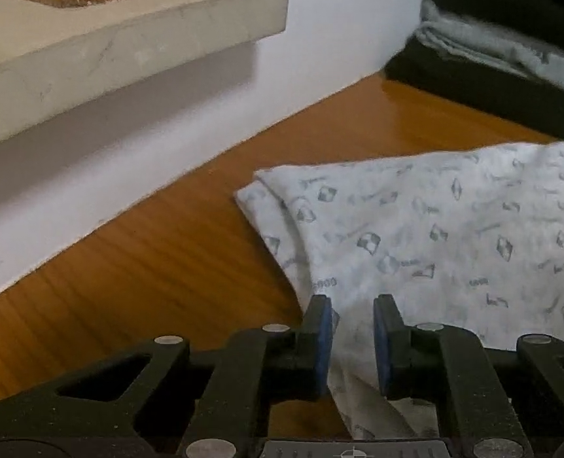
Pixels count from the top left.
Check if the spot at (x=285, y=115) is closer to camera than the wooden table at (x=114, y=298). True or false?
False.
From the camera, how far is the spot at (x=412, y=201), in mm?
Relative to the camera, the spot at (x=412, y=201) sits at a depth of 234 millimeters.
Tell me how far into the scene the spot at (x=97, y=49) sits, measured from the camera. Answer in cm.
The spot at (x=97, y=49) has a depth from the camera of 16.4 centimeters.
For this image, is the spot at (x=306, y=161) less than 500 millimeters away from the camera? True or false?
True.
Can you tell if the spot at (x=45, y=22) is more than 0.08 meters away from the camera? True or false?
True.
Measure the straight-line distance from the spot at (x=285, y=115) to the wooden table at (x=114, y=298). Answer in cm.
The direct distance between the spot at (x=285, y=115) and the wooden table at (x=114, y=298) works out to 20.3 centimeters.
